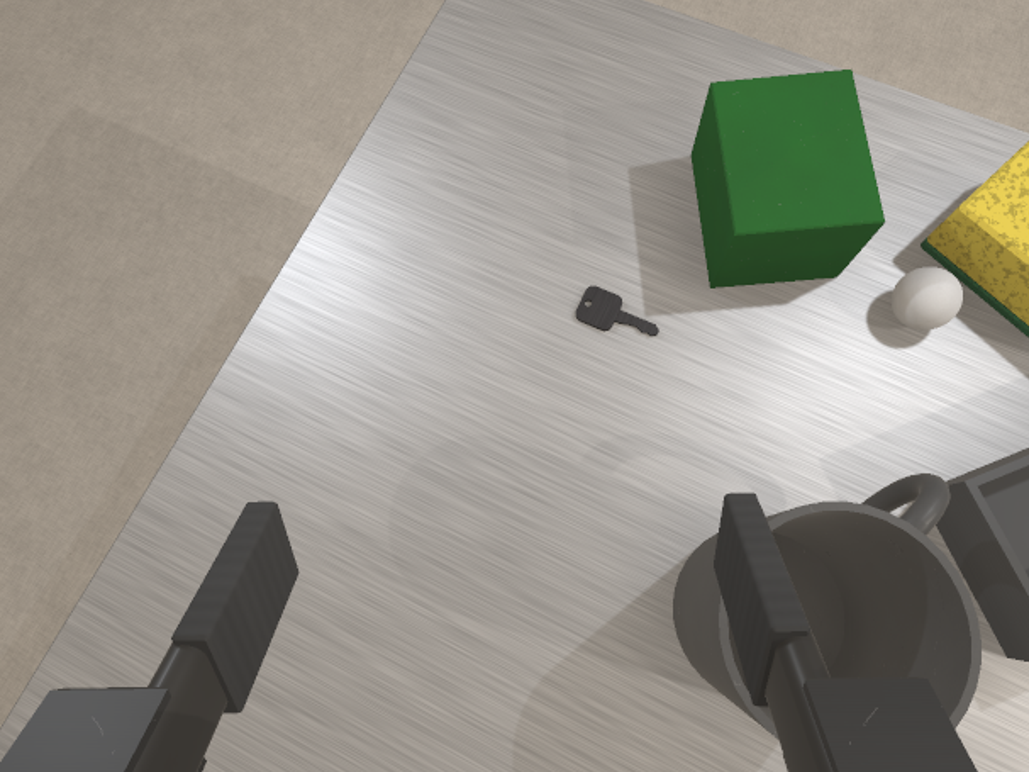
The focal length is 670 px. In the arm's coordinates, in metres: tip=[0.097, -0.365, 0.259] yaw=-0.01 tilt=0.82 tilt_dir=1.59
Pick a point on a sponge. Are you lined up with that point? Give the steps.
Sponge: at (1024, 246)
Spot straight below the gripper: (548, 560)
Gap right in the image ≈ 0.227 m
Gap up in the image ≈ 0.138 m
Image right, in the arm's axes = (cos(yaw), sin(yaw)) = (cos(-0.01), sin(-0.01)) = (1.000, -0.010)
Image up, in the arm's axes = (-sin(yaw), cos(yaw)) = (0.010, 1.000)
Move = gap right × image right + gap up × image up = 0.227 × (1.000, -0.010) + 0.138 × (0.010, 1.000) = (0.228, 0.136) m
Target = tip + move = (0.097, -0.365) + (0.228, 0.136) = (0.325, -0.229) m
Length of the move = √(0.228² + 0.136²) = 0.265 m
Lined up (within 0.02 m)? 0.265 ≥ 0.02, so no
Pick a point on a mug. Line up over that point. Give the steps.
Mug: at (851, 598)
Spot straight below the gripper: (548, 560)
Gap right in the image ≈ 0.137 m
Gap up in the image ≈ -0.019 m
Image right, in the arm's axes = (cos(yaw), sin(yaw)) = (cos(-0.01), sin(-0.01)) = (1.000, -0.010)
Image up, in the arm's axes = (-sin(yaw), cos(yaw)) = (0.010, 1.000)
Move = gap right × image right + gap up × image up = 0.137 × (1.000, -0.010) + (-0.019) × (0.010, 1.000) = (0.137, -0.020) m
Target = tip + move = (0.097, -0.365) + (0.137, -0.020) = (0.234, -0.385) m
Length of the move = √(0.137² + (-0.020)²) = 0.138 m
Lined up to begin with (within 0.02 m)? 0.138 ≥ 0.02, so no
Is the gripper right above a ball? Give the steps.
Ball: at (926, 297)
Spot straight below the gripper: (548, 560)
Gap right in the image ≈ 0.185 m
Gap up in the image ≈ 0.120 m
Image right, in the arm's axes = (cos(yaw), sin(yaw)) = (cos(-0.01), sin(-0.01)) = (1.000, -0.010)
Image up, in the arm's axes = (-sin(yaw), cos(yaw)) = (0.010, 1.000)
Move = gap right × image right + gap up × image up = 0.185 × (1.000, -0.010) + 0.120 × (0.010, 1.000) = (0.186, 0.118) m
Target = tip + move = (0.097, -0.365) + (0.186, 0.118) = (0.283, -0.247) m
Length of the move = √(0.186² + 0.118²) = 0.220 m
Lined up (within 0.02 m)? 0.220 ≥ 0.02, so no
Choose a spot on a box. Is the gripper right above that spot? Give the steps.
Box: at (784, 179)
Spot straight below the gripper: (548, 560)
Gap right in the image ≈ 0.113 m
Gap up in the image ≈ 0.168 m
Image right, in the arm's axes = (cos(yaw), sin(yaw)) = (cos(-0.01), sin(-0.01)) = (1.000, -0.010)
Image up, in the arm's axes = (-sin(yaw), cos(yaw)) = (0.010, 1.000)
Move = gap right × image right + gap up × image up = 0.113 × (1.000, -0.010) + 0.168 × (0.010, 1.000) = (0.115, 0.167) m
Target = tip + move = (0.097, -0.365) + (0.115, 0.167) = (0.212, -0.198) m
Length of the move = √(0.115² + 0.167²) = 0.203 m
Lined up (within 0.02 m)? 0.203 ≥ 0.02, so no
